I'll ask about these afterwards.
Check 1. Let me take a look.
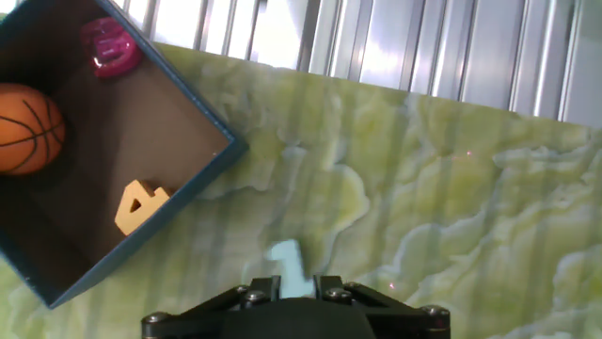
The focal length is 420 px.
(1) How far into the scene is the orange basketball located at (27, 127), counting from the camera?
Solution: 26.6 centimetres
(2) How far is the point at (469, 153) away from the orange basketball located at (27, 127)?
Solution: 30.3 centimetres
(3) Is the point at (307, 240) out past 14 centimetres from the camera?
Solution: yes
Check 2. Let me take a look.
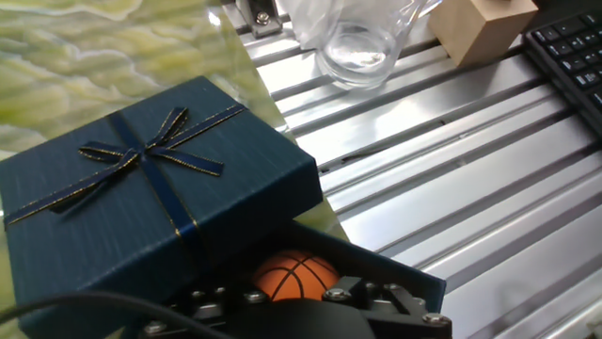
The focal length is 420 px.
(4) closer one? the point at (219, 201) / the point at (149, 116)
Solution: the point at (219, 201)
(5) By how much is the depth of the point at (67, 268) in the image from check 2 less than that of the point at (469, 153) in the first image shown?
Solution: 13.0 centimetres
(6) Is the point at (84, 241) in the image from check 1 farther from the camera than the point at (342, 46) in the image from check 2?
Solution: no
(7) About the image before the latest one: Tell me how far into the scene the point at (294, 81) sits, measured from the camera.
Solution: 32.1 centimetres
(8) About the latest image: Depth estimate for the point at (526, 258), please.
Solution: 32.2 centimetres
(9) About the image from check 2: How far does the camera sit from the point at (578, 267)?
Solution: 32.4 centimetres
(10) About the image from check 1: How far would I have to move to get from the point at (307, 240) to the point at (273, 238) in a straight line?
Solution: 2.5 centimetres
